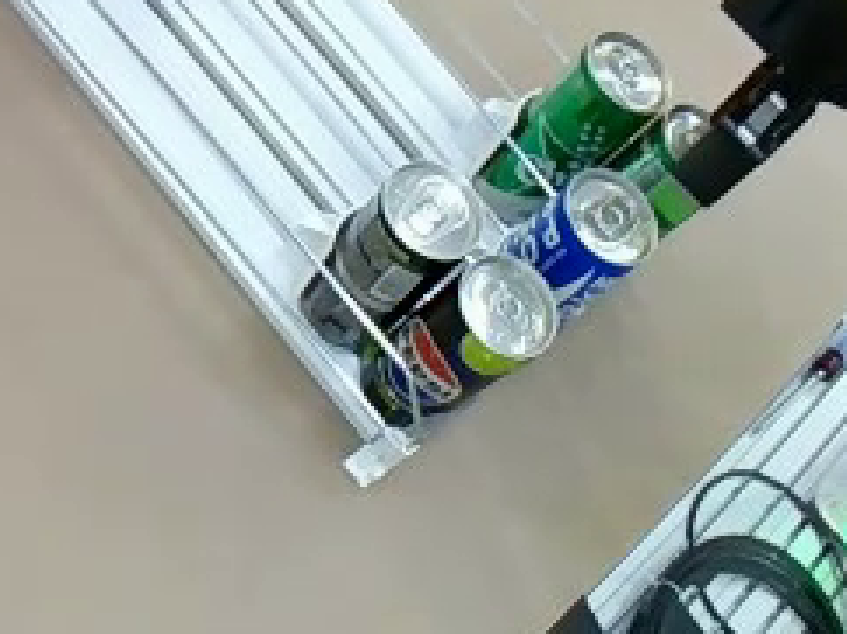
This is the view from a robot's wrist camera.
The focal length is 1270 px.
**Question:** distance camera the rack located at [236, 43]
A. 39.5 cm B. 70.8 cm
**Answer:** B. 70.8 cm

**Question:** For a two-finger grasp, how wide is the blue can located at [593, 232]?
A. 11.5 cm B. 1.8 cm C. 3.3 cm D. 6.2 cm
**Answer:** D. 6.2 cm

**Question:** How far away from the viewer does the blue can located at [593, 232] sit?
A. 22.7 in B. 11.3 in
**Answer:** A. 22.7 in

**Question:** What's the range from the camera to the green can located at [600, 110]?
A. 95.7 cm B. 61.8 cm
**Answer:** B. 61.8 cm

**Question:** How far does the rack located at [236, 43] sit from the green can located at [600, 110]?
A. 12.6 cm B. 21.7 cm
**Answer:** B. 21.7 cm

